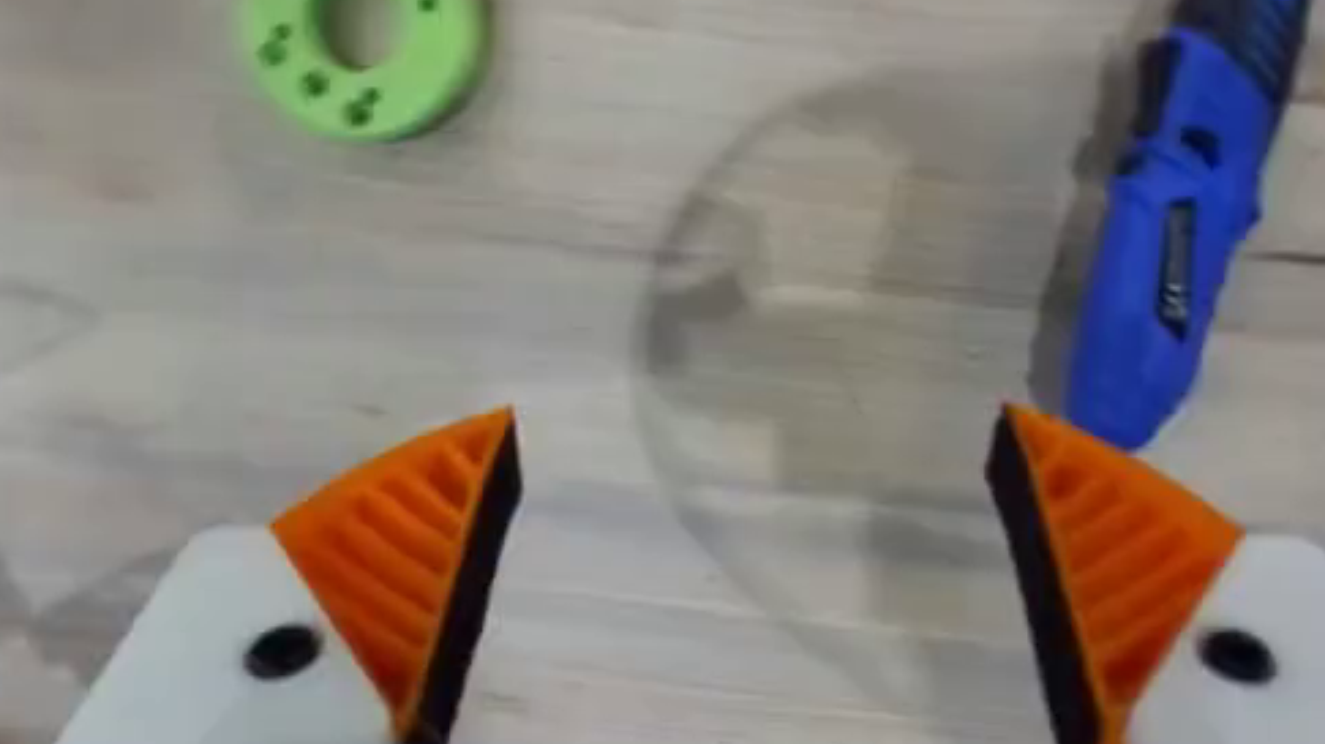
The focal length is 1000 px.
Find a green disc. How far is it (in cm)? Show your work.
Position in the image: (361, 104)
Endpoints: (241, 27), (483, 27)
Size in the image = 483 - 241 = 242 px
Actual size ~ 9.0 cm
Depth = focal length * actual size / size in the image = 1000 * 9.0 / 242 = 37.2 cm
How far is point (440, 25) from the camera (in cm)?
36.7
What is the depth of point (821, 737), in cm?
44.0
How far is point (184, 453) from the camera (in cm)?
42.7
